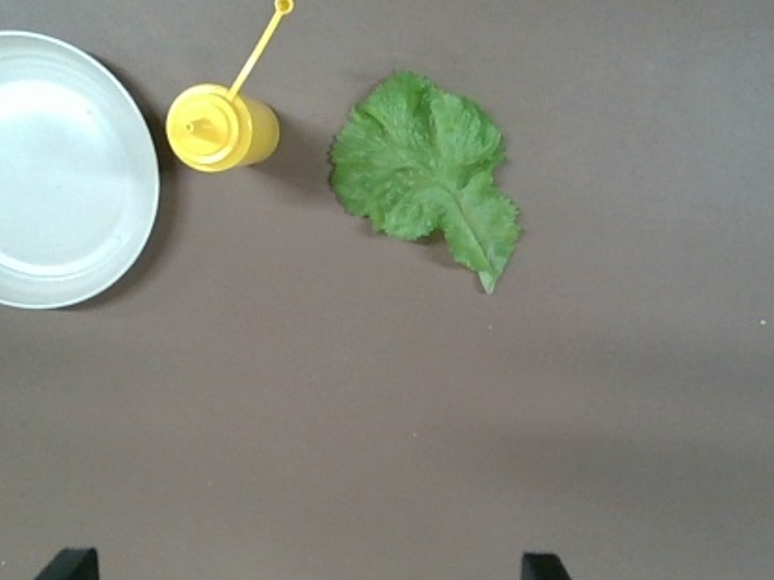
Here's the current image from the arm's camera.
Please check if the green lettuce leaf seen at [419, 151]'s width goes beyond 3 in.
Yes
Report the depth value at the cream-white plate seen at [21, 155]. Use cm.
53.3 cm
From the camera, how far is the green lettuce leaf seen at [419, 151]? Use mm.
518 mm
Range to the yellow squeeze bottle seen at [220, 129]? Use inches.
15.1 in
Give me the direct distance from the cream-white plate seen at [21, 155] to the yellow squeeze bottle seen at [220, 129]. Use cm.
23.4 cm
